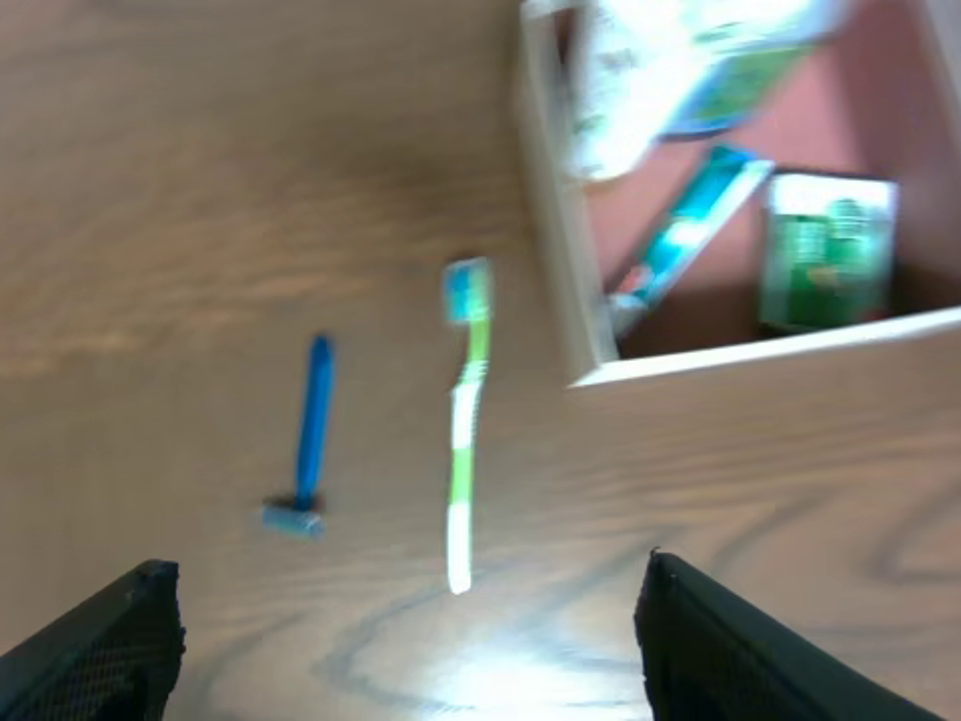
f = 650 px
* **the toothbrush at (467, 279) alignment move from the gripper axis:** 44 mm to the right, 57 mm down
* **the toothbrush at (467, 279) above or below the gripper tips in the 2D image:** above
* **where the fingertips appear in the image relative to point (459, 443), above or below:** below
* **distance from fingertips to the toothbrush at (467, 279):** 315 mm
